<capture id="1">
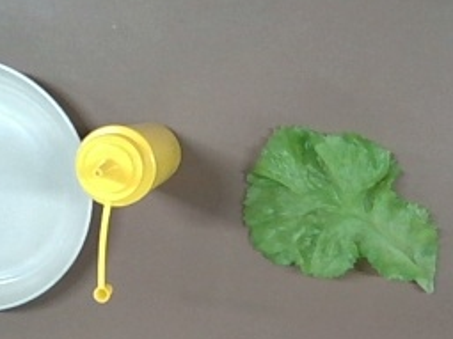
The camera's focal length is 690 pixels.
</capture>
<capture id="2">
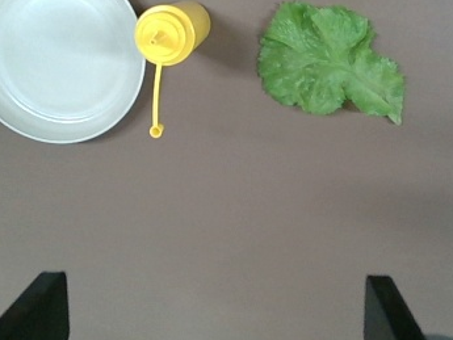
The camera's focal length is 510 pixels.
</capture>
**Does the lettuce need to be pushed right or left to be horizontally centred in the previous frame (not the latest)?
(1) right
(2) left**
2

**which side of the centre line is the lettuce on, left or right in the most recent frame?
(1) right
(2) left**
1

